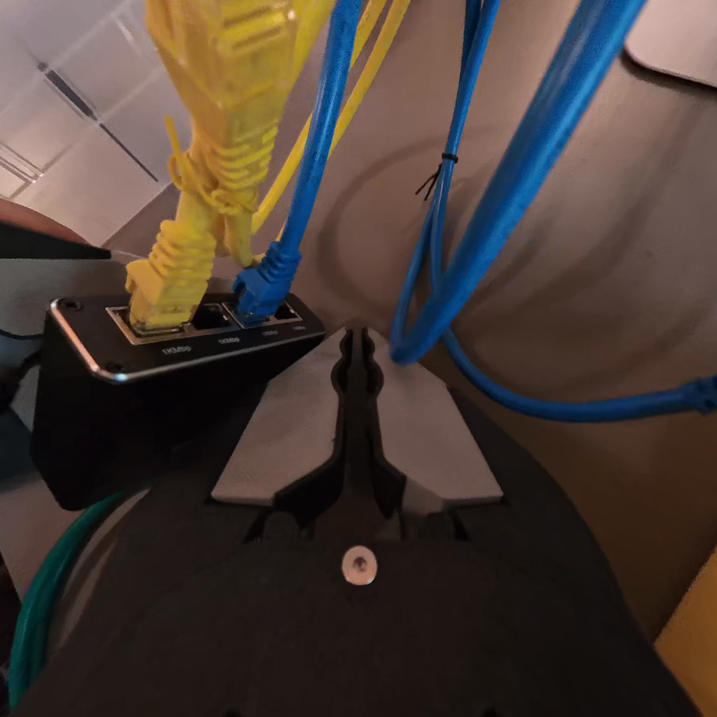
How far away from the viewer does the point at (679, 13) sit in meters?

0.176 metres

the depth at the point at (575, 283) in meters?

0.151 metres

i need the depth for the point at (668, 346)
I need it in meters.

0.136 metres

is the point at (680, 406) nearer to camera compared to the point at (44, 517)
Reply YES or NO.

YES

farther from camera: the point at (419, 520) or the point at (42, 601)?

the point at (42, 601)

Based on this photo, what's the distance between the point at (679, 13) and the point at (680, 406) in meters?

0.261 metres

